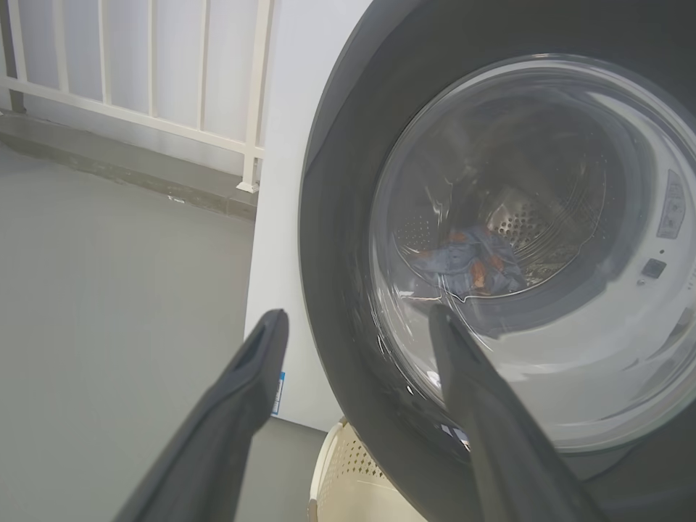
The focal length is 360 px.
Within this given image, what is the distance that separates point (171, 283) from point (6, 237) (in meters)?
0.397

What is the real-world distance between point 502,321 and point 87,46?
4.239ft

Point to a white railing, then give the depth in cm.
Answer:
(122, 112), 107.5 cm

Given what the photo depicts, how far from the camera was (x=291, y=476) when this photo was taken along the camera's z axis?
1.799ft

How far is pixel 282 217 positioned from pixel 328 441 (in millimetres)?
287

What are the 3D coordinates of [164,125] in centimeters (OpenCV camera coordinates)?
(-55.0, -40.7, 107.1)

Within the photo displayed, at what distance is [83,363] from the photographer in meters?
0.629

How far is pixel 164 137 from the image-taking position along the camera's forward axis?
3.720 feet

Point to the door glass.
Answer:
(470, 261)

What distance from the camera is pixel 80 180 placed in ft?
3.621

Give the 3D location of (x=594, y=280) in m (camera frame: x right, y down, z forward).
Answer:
(0.301, 0.024, 0.413)

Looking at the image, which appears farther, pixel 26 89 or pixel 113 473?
pixel 26 89

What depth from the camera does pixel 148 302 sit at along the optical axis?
78.1 centimetres

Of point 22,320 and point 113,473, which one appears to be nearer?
point 113,473

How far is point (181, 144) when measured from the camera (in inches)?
44.73

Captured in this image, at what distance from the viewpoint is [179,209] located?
1.091 m

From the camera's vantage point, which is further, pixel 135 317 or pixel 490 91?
pixel 135 317

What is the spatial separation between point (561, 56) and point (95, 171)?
50.48 inches

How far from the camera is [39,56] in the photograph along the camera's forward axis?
103.7 centimetres
